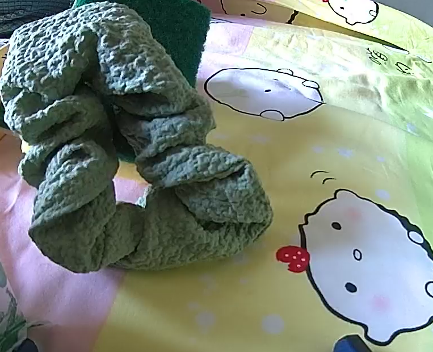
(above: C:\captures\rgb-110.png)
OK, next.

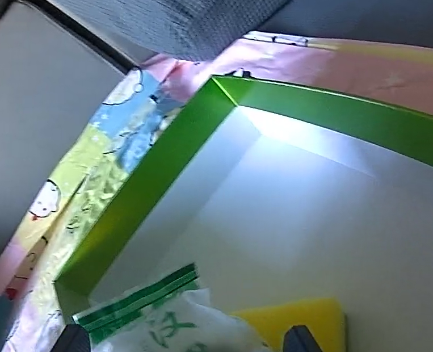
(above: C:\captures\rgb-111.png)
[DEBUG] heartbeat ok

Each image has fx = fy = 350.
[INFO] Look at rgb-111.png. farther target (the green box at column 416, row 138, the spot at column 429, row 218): spot at column 429, row 218
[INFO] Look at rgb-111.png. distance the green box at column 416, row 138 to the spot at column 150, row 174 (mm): 180
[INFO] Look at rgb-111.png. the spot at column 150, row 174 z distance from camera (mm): 252
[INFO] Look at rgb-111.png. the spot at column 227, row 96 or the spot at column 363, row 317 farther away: spot at column 227, row 96
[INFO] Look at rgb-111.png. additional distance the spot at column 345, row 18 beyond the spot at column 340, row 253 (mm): 150
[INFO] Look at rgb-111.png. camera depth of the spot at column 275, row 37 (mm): 380
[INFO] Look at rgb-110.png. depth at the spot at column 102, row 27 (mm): 94
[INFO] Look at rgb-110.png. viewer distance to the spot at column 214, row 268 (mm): 121
